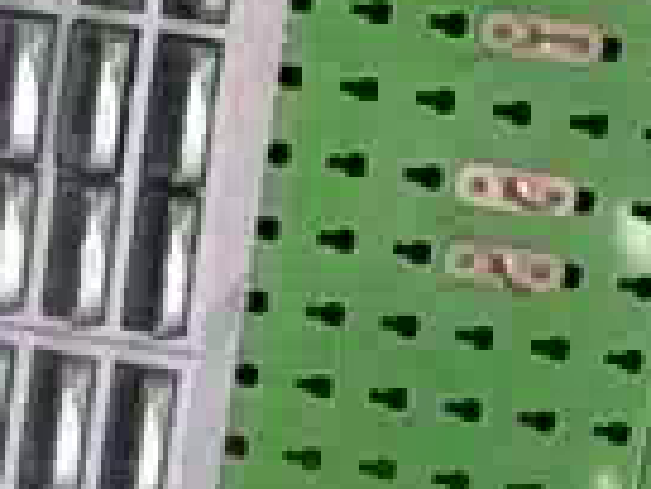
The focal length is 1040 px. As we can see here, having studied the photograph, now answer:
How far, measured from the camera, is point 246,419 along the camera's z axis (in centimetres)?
82.1

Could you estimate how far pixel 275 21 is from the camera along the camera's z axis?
0.716 meters

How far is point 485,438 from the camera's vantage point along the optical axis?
0.804 m

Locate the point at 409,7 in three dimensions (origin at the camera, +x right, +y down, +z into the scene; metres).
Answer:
(0.062, -0.175, 0.748)

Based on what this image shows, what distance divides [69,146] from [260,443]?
31.5cm

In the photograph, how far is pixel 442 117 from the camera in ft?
2.489

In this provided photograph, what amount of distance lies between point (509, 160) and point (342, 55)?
14.7cm

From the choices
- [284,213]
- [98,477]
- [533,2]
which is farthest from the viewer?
[284,213]

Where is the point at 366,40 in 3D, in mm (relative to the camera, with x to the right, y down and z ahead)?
(31, -151, 756)

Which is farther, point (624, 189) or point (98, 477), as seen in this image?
point (624, 189)

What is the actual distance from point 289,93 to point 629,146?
25.5 centimetres

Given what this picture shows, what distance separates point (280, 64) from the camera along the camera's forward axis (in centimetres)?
76.3

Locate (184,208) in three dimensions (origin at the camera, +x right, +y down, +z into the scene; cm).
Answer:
(-8.0, -2.2, 60.5)

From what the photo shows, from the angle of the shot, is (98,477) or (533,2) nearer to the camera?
(98,477)

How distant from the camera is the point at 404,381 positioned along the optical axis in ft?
2.628

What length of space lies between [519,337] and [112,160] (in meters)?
0.348

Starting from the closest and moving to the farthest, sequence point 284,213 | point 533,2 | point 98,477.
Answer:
point 98,477 → point 533,2 → point 284,213

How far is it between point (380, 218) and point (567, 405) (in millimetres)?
202

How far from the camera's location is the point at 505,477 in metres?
0.807

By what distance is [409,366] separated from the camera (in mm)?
799

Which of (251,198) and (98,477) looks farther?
(251,198)

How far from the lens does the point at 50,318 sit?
0.626m

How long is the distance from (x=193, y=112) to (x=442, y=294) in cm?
27.5
